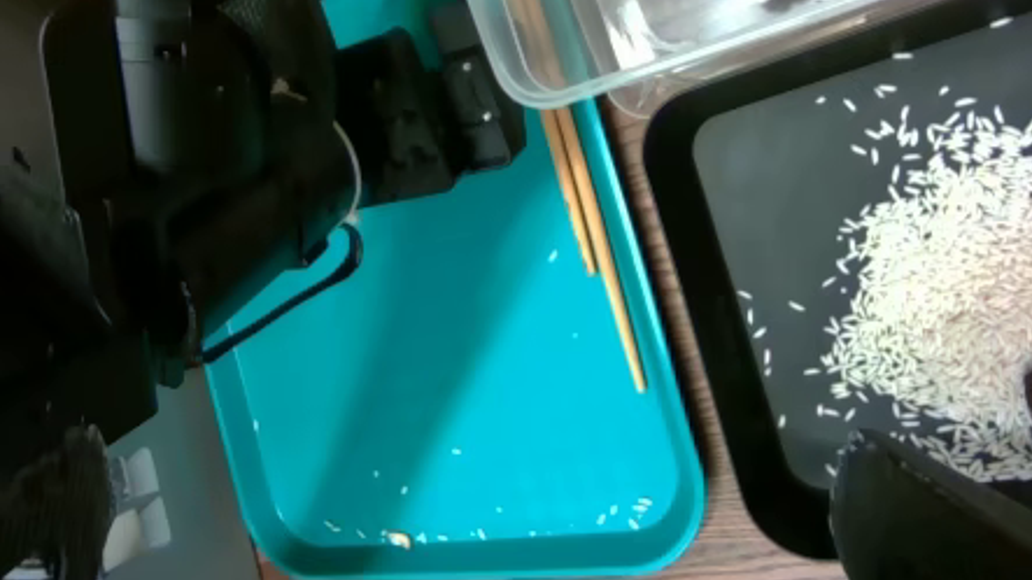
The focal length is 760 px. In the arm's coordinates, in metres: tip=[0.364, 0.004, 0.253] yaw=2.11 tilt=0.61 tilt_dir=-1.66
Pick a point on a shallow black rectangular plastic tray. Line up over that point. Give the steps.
Shallow black rectangular plastic tray: pixel (758, 173)
Where the gripper would land: (771, 229)
Offset right in the picture ~ -0.006 m
Offset up in the picture ~ 0.023 m
Picture right, in the arm's axes = (cos(yaw), sin(yaw)) = (cos(2.11), sin(2.11)) = (-0.513, 0.858)
Picture up, in the arm's axes = (-sin(yaw), cos(yaw)) = (-0.858, -0.513)
Move = offset right * picture right + offset up * picture up = -0.006 * (-0.513, 0.858) + 0.023 * (-0.858, -0.513) = (-0.017, -0.017) m
New position = tip + move = (0.364, 0.004) + (-0.017, -0.017) = (0.347, -0.013) m
Distance to move = sqrt((-0.017)**2 + (-0.017)**2) = 0.024 m
Lined up already (within 0.02 m)? 0.024 >= 0.02, so no
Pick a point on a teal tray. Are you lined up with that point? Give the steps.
Teal tray: pixel (436, 415)
Where the gripper would land: (771, 229)
Offset right in the picture ~ -0.168 m
Offset up in the picture ~ -0.116 m
Picture right, in the arm's axes = (cos(yaw), sin(yaw)) = (cos(2.11), sin(2.11)) = (-0.513, 0.858)
Picture up, in the arm's axes = (-sin(yaw), cos(yaw)) = (-0.858, -0.513)
Move = offset right * picture right + offset up * picture up = -0.168 * (-0.513, 0.858) + (-0.116) * (-0.858, -0.513) = (0.186, -0.085) m
New position = tip + move = (0.364, 0.004) + (0.186, -0.085) = (0.550, -0.081) m
Distance to move = sqrt(0.186**2 + (-0.085)**2) = 0.205 m
Lined up (within 0.02 m)? 0.205 >= 0.02, so no
